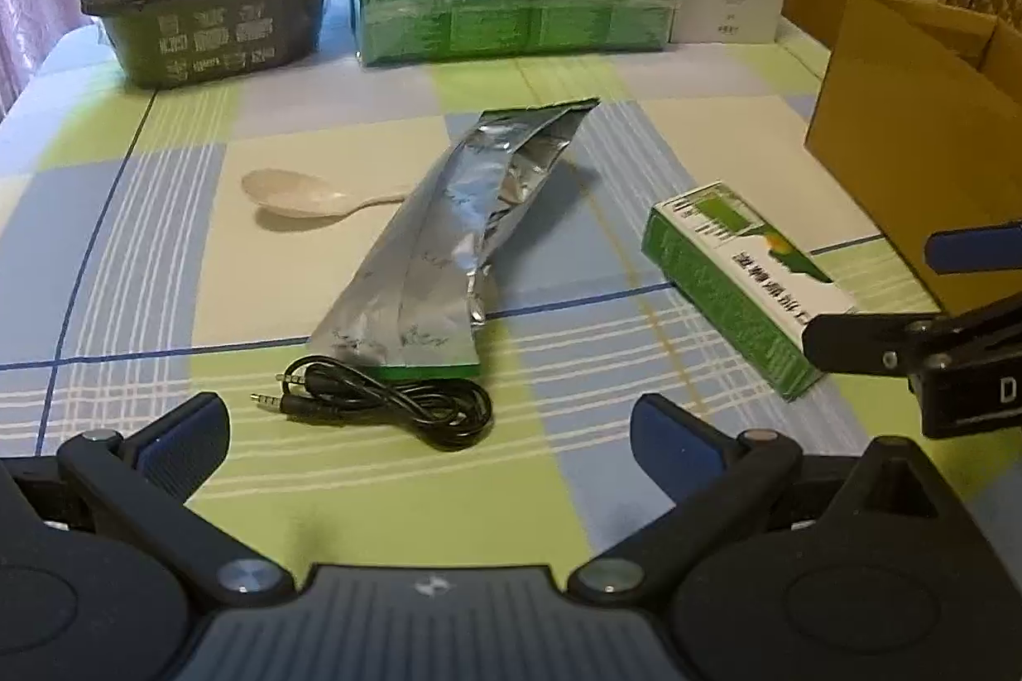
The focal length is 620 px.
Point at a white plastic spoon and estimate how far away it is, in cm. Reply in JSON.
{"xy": [311, 201], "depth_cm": 33.1}
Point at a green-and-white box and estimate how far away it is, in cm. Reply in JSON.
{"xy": [732, 275], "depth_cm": 25.8}
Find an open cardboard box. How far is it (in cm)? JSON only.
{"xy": [941, 109], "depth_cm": 25.5}
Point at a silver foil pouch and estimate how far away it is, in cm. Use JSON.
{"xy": [461, 242], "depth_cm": 24.2}
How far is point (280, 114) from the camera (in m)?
0.413
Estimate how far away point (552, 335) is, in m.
0.275
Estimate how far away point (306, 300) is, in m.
0.290
